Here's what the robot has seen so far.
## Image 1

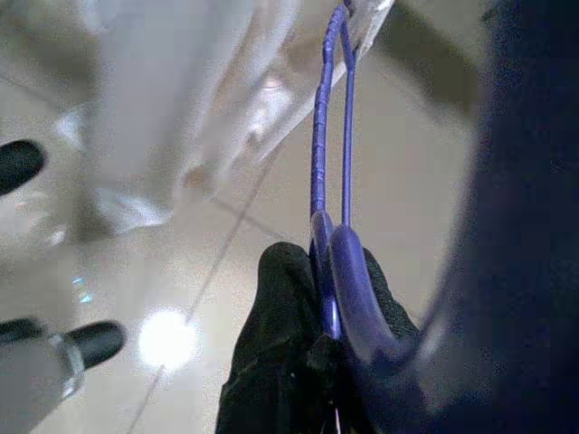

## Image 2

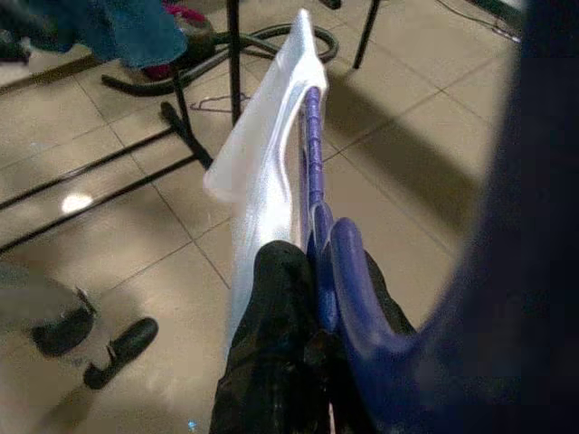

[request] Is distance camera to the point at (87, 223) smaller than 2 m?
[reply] Yes
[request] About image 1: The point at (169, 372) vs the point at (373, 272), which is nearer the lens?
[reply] The point at (373, 272)
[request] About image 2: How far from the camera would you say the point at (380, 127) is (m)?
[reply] ~1.211 m
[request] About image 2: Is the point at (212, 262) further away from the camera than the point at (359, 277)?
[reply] Yes
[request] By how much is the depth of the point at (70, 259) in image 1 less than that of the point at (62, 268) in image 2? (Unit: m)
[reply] 0.307 m
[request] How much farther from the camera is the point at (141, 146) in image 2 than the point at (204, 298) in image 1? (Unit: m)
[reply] 0.431 m
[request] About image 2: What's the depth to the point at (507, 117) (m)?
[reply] ~0.055 m
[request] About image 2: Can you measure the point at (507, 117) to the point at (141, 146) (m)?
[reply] ~1.212 m
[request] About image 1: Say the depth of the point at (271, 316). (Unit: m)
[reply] ~0.068 m
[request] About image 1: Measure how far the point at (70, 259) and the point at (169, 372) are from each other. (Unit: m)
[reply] ~0.272 m
